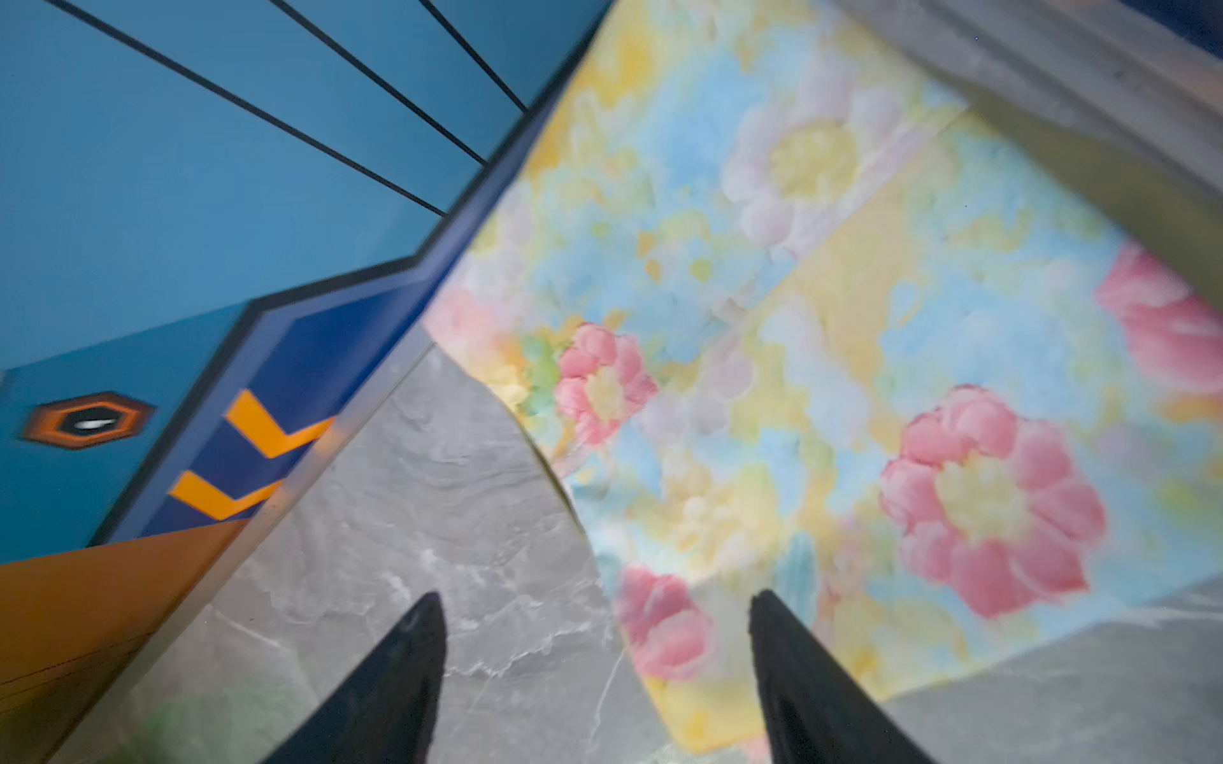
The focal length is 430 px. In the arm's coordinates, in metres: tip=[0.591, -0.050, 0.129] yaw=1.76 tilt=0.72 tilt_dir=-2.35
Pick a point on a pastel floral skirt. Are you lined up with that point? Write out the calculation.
Pastel floral skirt: pixel (860, 383)
Spot straight below the gripper: (671, 542)
Error right in the image: about 0.059 m
Error up in the image: about 0.050 m
Image right, in the arm's axes = (cos(yaw), sin(yaw)) = (cos(1.76), sin(1.76)) = (-0.188, 0.982)
Image up, in the arm's axes = (-sin(yaw), cos(yaw)) = (-0.982, -0.188)
Move = error right * image right + error up * image up = 0.059 * (-0.188, 0.982) + 0.050 * (-0.982, -0.188) = (-0.060, 0.049) m
Goal = tip + move = (0.591, -0.050) + (-0.060, 0.049) = (0.531, -0.001) m
Distance to move = sqrt((-0.060)^2 + 0.049^2) = 0.077 m
Lined up (within 0.02 m)? 0.077 >= 0.02, so no
